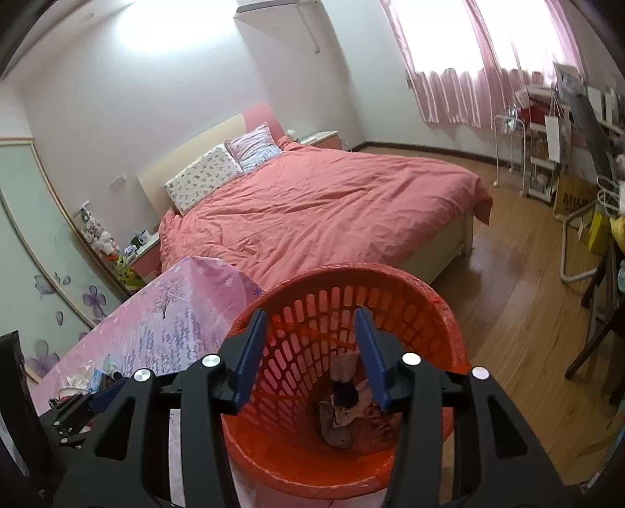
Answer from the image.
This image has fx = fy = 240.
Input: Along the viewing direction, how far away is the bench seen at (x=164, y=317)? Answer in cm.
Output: 35.6 centimetres
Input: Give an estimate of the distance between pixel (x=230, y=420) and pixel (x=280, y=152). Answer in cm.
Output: 218.1 centimetres
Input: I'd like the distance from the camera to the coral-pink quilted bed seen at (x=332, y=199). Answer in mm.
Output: 1035 millimetres
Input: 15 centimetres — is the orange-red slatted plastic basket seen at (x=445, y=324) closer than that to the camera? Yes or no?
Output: No
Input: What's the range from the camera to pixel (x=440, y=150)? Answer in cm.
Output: 207.0 centimetres
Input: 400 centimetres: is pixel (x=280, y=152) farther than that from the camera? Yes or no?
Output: No
